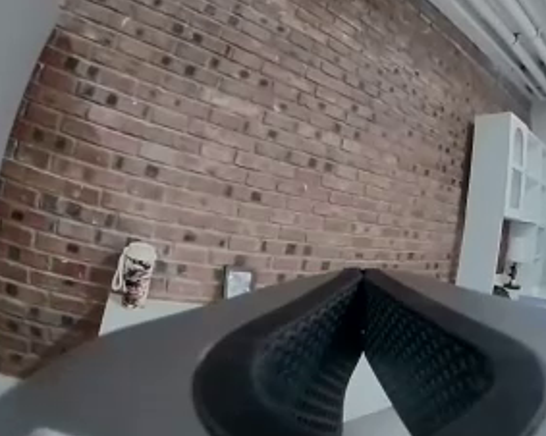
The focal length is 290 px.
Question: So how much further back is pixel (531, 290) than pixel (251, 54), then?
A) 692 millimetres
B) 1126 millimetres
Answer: A)

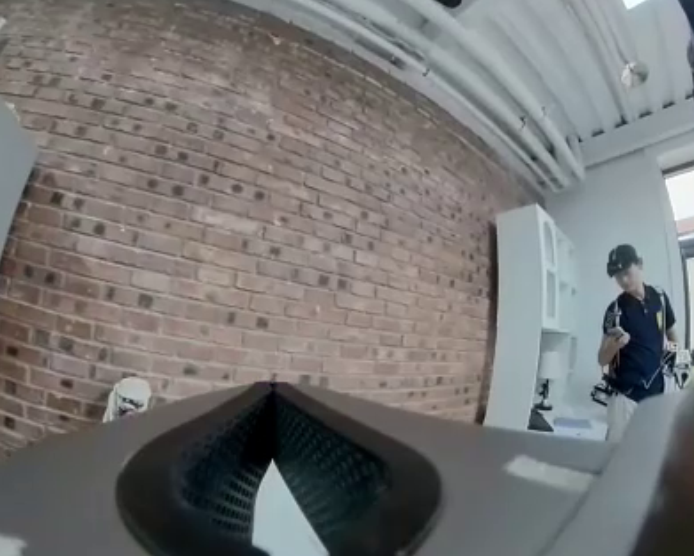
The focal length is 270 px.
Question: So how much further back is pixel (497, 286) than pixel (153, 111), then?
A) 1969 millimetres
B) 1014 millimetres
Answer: B)

